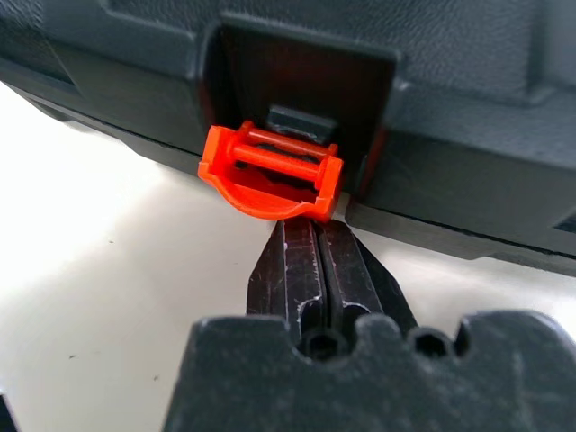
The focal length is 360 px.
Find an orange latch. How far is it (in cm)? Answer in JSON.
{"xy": [276, 177], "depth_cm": 7.5}
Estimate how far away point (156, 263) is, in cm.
11.1
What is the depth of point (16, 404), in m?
0.098
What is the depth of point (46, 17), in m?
0.066
